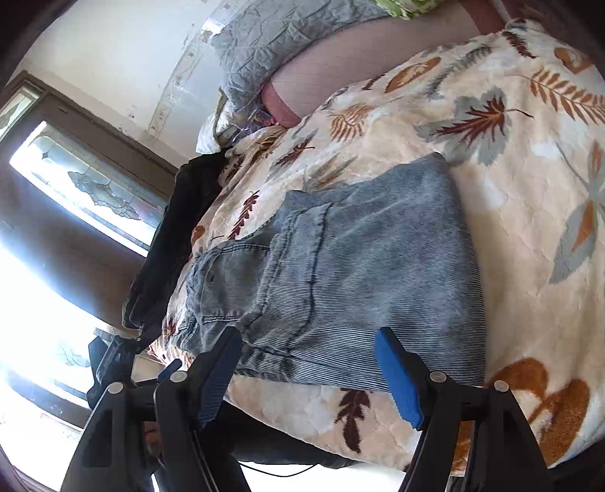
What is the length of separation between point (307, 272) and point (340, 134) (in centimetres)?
28.5

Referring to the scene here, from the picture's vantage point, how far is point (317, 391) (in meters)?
0.163

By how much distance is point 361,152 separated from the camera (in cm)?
30.1

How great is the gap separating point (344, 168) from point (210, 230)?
38.9 cm

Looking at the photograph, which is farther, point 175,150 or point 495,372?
point 175,150

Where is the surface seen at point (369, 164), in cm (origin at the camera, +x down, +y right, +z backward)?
(-10.3, 8.3, -27.4)

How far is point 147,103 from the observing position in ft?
3.117

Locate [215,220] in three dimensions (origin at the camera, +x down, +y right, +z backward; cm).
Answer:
(-6.5, -21.7, -55.9)

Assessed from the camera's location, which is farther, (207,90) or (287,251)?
(207,90)

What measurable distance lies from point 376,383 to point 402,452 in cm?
5.8

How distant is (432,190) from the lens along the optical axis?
164 mm

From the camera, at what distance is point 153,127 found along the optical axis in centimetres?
111.2

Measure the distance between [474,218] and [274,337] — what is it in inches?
7.42

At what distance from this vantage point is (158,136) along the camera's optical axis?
3.853 feet

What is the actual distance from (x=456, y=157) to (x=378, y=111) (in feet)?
0.471

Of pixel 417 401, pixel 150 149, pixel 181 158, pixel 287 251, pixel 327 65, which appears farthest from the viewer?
pixel 181 158

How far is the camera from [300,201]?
0.295m

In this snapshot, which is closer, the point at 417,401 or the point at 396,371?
the point at 417,401

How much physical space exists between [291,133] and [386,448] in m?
0.677

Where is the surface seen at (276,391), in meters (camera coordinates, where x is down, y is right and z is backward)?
(0.138, -0.025, -0.192)

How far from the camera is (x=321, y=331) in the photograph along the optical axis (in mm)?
171

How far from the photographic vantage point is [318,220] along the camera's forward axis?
9.45 inches

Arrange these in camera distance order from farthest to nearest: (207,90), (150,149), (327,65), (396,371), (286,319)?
(150,149), (207,90), (327,65), (286,319), (396,371)
